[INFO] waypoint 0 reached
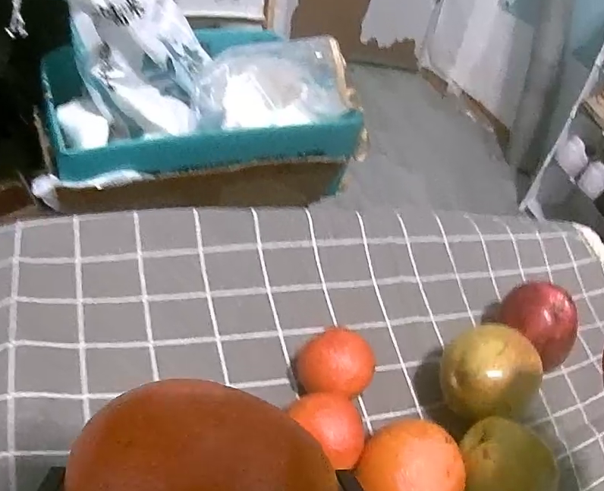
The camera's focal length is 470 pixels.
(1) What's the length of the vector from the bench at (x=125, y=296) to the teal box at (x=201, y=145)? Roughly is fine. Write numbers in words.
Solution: Twenty-three centimetres.
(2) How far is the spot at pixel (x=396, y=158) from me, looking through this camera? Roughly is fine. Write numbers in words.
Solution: One hundred twenty-five centimetres.
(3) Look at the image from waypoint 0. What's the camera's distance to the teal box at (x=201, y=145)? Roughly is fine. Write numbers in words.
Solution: Forty-six centimetres.
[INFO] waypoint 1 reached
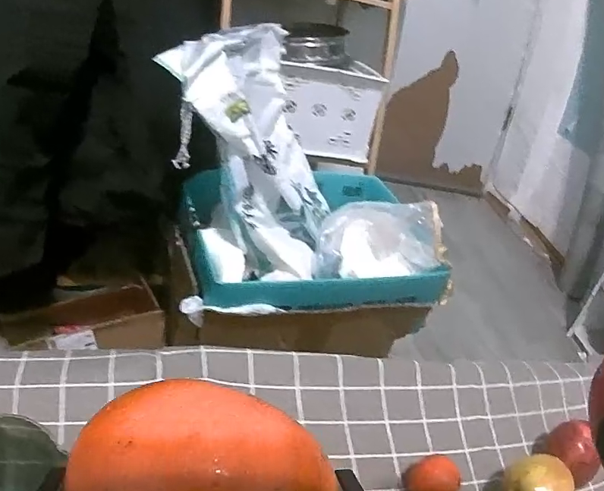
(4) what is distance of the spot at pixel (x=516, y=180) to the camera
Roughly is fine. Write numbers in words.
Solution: One hundred eighty-four centimetres.
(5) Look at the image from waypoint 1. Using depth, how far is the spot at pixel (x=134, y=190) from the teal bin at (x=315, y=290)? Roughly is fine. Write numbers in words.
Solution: Twenty-eight centimetres.
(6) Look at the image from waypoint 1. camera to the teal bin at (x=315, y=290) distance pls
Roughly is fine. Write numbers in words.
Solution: Fifty-seven centimetres.
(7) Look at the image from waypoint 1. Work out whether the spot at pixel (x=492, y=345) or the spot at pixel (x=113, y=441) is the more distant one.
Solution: The spot at pixel (x=492, y=345).
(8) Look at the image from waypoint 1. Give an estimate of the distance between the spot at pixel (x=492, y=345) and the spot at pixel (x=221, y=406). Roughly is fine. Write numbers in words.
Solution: One hundred nineteen centimetres.
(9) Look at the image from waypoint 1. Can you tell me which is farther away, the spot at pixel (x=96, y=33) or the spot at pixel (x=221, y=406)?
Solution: The spot at pixel (x=96, y=33).
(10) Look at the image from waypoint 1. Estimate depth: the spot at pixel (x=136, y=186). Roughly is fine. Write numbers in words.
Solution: Sixty centimetres.
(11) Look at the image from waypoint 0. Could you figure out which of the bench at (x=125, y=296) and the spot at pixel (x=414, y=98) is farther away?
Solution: The spot at pixel (x=414, y=98).
